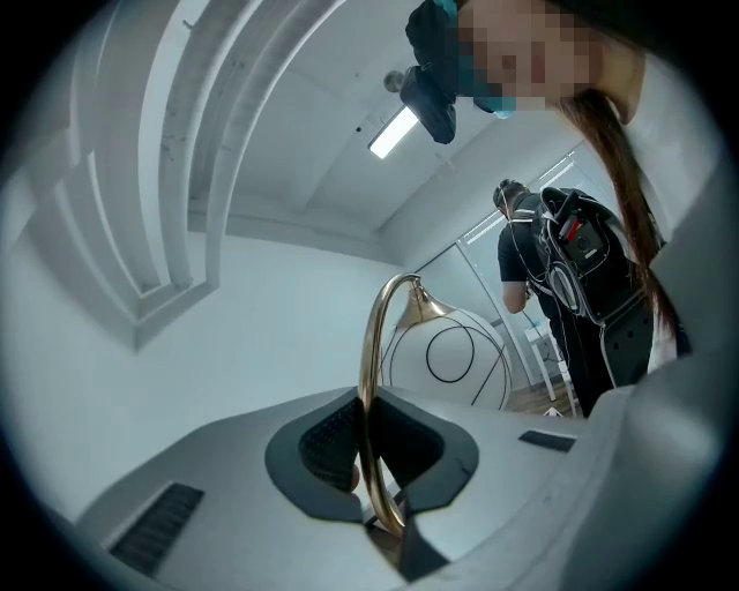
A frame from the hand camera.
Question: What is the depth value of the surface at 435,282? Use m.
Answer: 2.668 metres

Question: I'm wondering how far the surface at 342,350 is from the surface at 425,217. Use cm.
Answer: 236.6 centimetres

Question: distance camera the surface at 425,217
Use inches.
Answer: 101.6 inches

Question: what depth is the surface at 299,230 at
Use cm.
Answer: 192.5 centimetres

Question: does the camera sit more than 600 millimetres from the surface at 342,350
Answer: yes

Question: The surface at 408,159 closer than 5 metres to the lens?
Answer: yes

